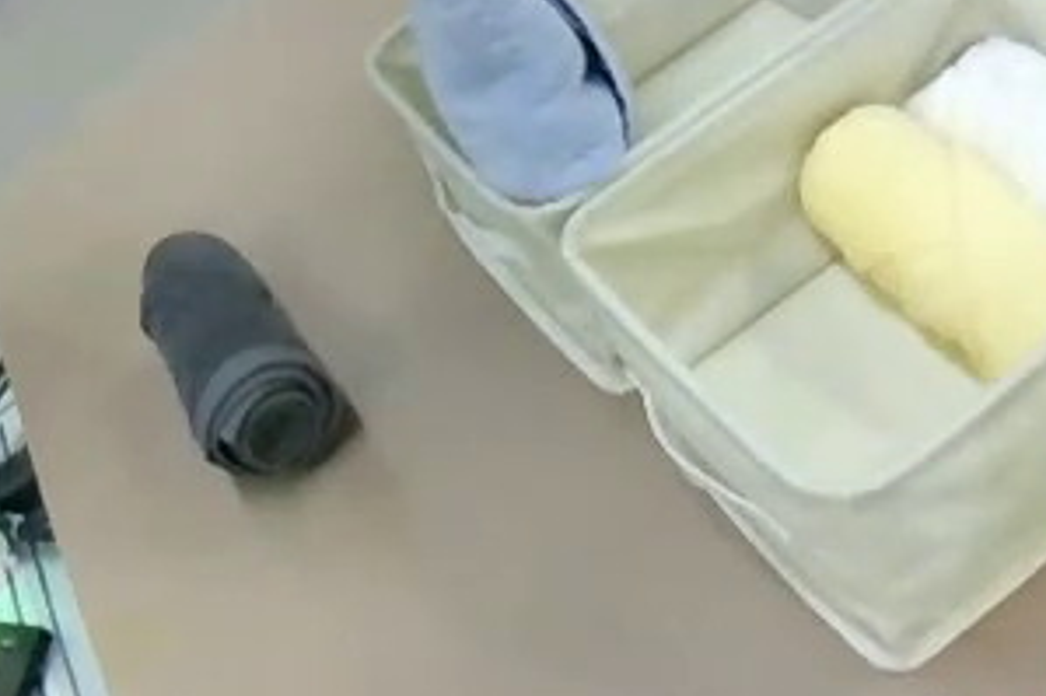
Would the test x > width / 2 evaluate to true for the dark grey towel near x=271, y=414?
No.
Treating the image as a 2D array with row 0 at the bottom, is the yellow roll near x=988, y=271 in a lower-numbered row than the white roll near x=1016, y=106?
Yes.
